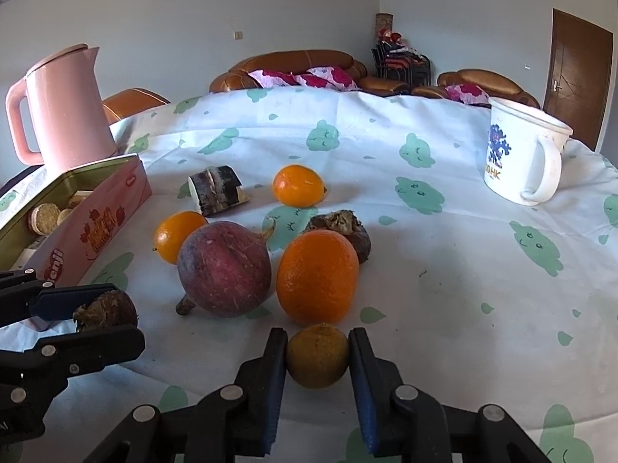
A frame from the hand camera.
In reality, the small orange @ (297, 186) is 4.2cm wide.
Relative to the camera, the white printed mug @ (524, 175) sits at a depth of 22.5cm.
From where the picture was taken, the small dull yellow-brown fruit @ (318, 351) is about 10.4cm away.
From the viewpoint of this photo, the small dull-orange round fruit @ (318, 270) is 12.8cm away.
